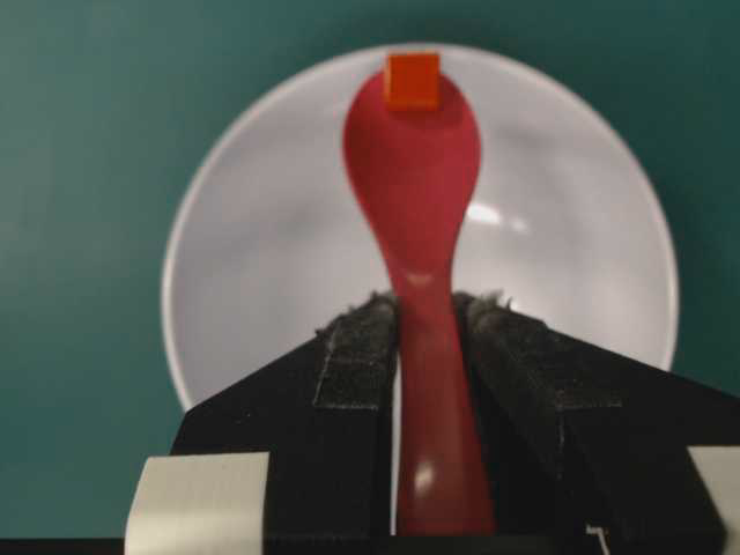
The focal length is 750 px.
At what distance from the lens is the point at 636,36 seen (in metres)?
0.303

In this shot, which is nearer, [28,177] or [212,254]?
[212,254]

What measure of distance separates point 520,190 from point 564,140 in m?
0.029

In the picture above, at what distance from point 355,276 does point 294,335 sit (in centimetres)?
3.3

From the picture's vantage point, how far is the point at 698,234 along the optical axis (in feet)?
0.955

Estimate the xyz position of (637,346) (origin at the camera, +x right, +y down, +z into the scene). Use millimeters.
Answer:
(84, 18, 232)

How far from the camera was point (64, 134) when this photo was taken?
0.314m

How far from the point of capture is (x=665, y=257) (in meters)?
0.228

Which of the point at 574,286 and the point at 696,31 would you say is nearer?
the point at 574,286

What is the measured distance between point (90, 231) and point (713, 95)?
0.842 feet

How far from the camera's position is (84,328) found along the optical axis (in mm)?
302

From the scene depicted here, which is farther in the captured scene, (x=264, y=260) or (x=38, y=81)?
(x=38, y=81)

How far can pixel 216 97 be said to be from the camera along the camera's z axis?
0.312m

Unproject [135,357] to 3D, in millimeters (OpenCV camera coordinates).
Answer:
(-91, 28, 298)

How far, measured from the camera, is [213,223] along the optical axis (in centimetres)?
24.8

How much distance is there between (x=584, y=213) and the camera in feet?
0.842

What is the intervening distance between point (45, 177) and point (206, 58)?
83 mm
